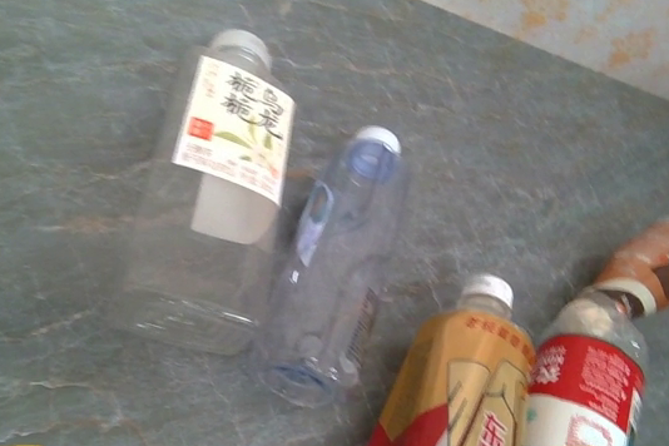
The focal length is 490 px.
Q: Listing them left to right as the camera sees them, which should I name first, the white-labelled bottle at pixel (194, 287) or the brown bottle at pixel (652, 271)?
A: the white-labelled bottle
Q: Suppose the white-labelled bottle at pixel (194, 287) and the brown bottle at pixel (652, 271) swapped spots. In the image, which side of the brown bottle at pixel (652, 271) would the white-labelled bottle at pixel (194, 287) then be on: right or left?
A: right
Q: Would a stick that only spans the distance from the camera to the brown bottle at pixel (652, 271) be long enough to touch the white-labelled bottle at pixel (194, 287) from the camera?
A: yes
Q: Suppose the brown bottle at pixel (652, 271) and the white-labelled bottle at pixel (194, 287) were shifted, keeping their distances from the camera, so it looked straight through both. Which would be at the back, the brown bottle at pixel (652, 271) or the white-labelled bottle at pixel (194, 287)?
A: the brown bottle
